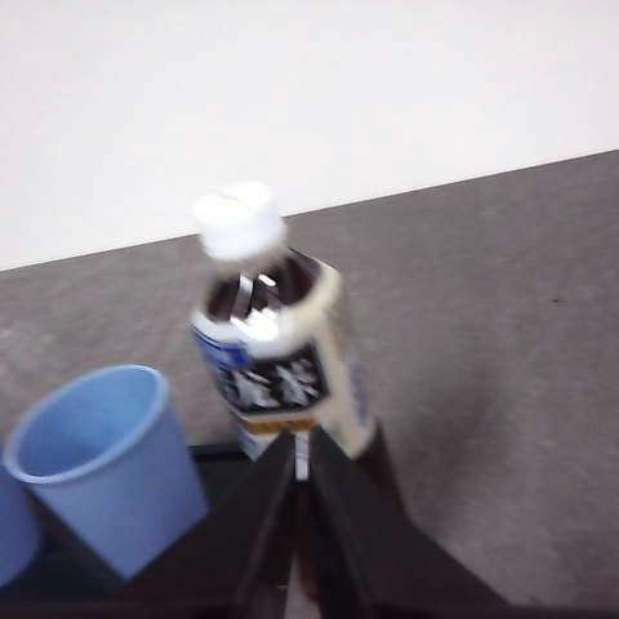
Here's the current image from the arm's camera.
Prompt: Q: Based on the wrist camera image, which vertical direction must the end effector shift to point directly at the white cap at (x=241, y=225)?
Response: Up

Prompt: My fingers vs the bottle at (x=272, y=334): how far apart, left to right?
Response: 1.1 cm to the left

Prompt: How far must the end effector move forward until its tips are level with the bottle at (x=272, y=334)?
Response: 9.2 cm

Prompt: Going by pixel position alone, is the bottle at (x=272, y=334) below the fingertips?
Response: No

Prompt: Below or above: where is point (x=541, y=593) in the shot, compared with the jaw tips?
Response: Below

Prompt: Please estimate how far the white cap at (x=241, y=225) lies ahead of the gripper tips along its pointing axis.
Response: 10.5 cm

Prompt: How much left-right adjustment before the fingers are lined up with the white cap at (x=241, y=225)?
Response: 2.2 cm to the left

